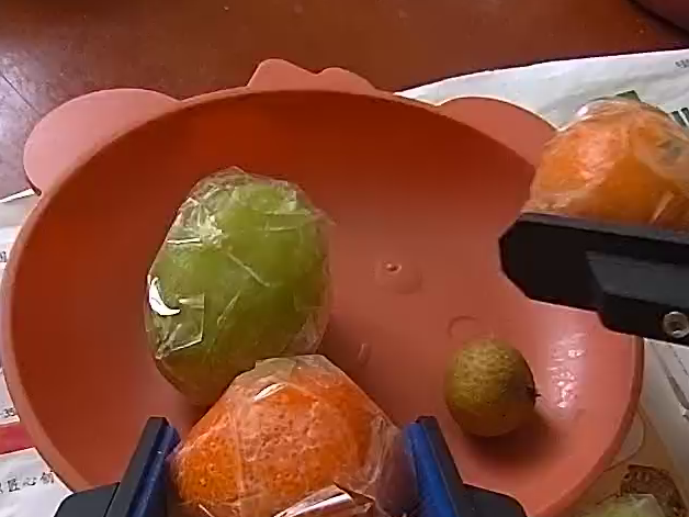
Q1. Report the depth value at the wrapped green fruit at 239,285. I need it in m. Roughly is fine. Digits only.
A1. 0.14

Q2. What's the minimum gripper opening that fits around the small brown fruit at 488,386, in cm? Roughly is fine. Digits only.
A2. 2

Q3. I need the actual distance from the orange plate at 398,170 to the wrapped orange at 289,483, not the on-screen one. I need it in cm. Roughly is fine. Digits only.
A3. 12

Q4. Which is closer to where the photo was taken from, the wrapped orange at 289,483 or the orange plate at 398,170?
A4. wrapped orange

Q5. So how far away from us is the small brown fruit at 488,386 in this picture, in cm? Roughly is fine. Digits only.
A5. 15

